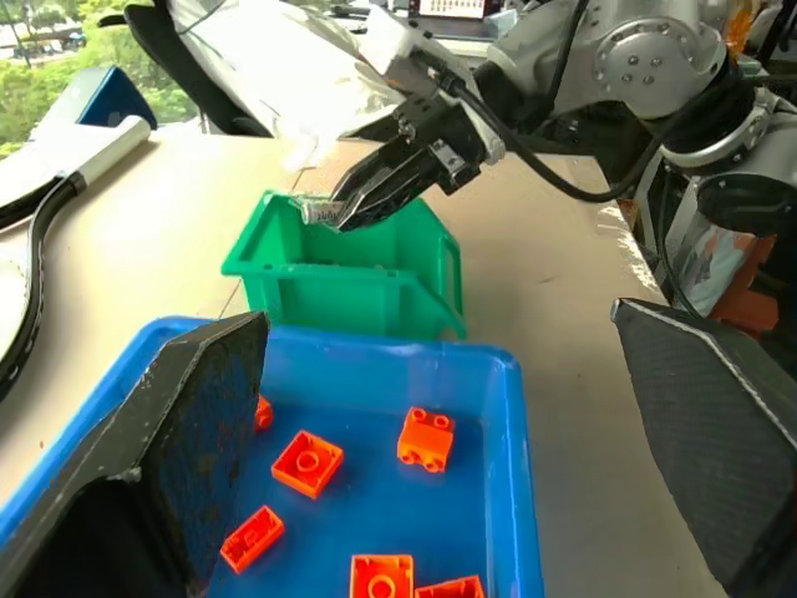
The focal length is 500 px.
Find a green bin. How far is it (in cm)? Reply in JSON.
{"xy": [386, 279], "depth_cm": 31.1}
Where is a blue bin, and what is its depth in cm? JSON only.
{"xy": [463, 520], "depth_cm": 26.9}
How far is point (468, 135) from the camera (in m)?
0.28
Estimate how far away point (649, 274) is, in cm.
46.6
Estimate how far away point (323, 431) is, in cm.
31.3
